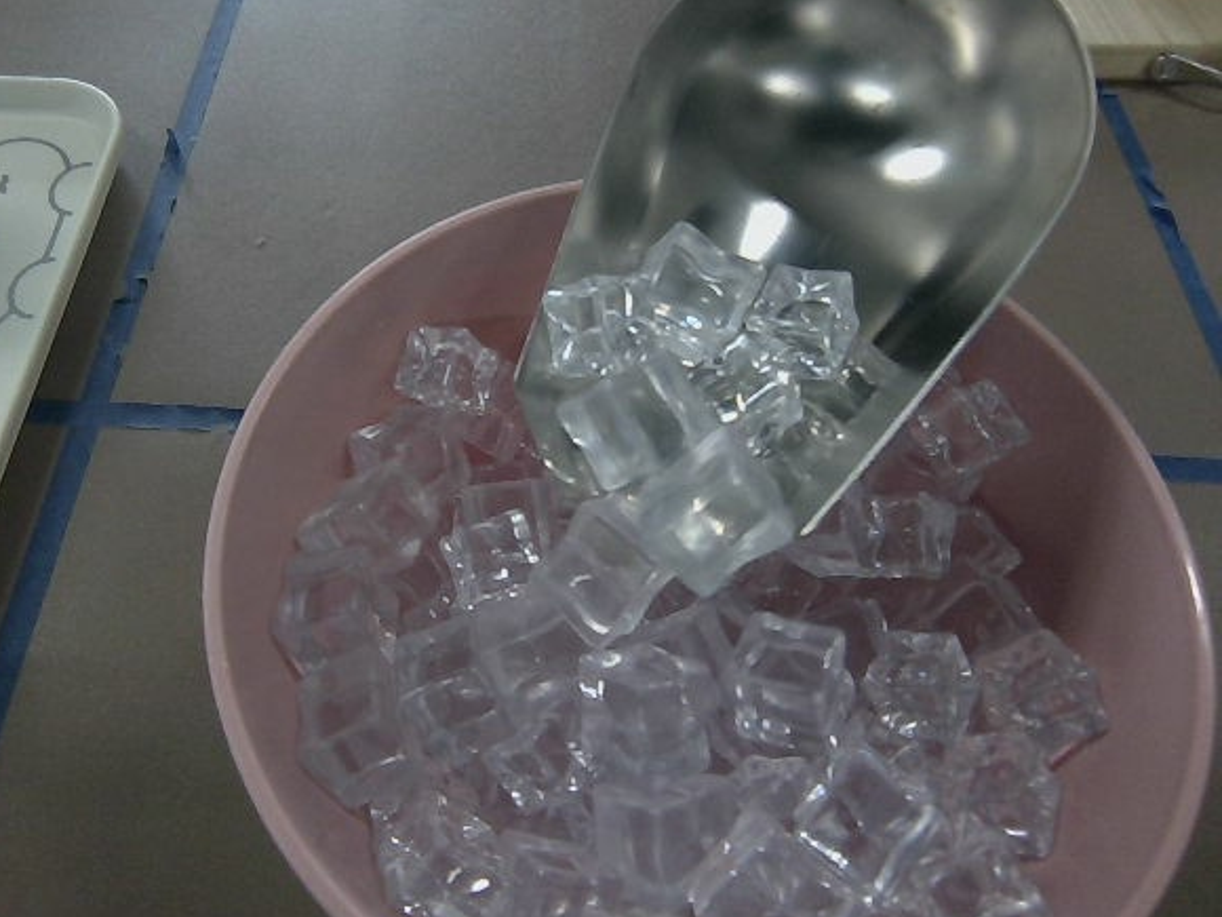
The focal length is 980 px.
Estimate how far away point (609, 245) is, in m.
0.212
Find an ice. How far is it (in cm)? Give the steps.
Location: (696, 289)
Opposite edges: (641, 265), (740, 324)
Apparent size = √((740 − 641)² + (324 − 265)²) = 115 px
Actual size ≈ 2.4 cm
Depth = focal length × actual size / apparent size = 980 × 2.4 / 115 = 20.5 cm
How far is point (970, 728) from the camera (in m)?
0.216
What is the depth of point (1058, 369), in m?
0.237
